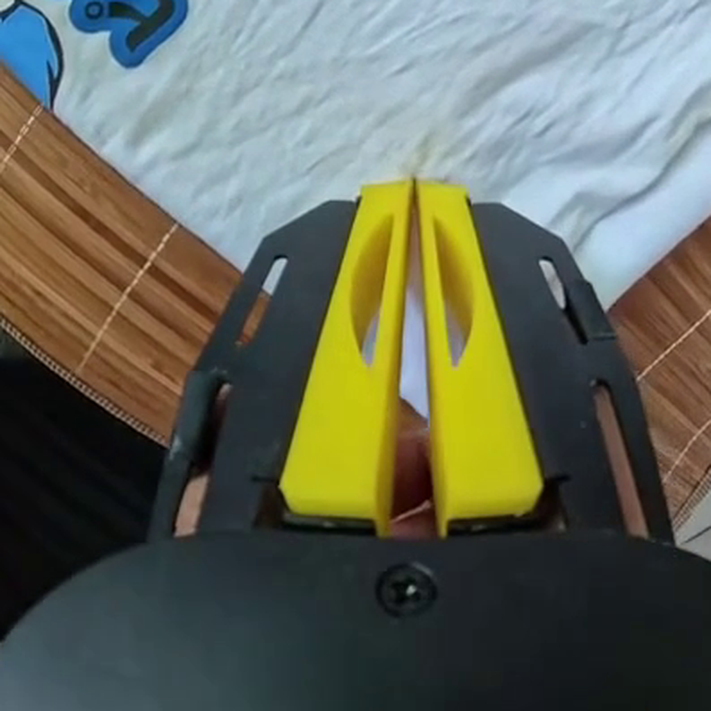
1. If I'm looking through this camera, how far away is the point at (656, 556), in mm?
It's about 51 mm away.
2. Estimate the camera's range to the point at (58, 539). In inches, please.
It's roughly 15.8 in from the lens.
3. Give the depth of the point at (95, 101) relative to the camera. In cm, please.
18.3 cm, roughly.
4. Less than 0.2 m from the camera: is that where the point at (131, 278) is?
Nope.
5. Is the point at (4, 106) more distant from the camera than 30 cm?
Nope.
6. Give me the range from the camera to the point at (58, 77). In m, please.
The depth is 0.176 m.
